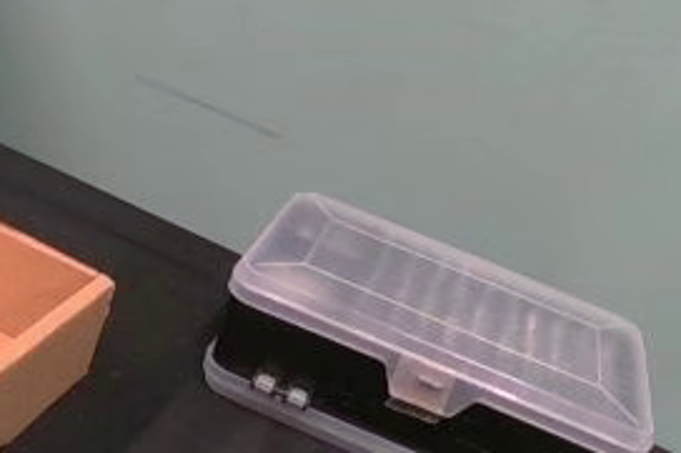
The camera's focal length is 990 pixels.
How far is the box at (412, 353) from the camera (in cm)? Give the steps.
Physical size ≈ 15.1 cm
Edge pixels: (230, 278), (647, 451)
Size in pixels = √((647 - 230)² + (451 - 278)²) = 451 px
Distance = focal length · physical size / size in pixels = 990 · 15.1 / 451 = 33.1 cm
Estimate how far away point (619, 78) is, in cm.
63.1
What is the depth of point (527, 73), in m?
0.65
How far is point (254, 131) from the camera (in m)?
0.73
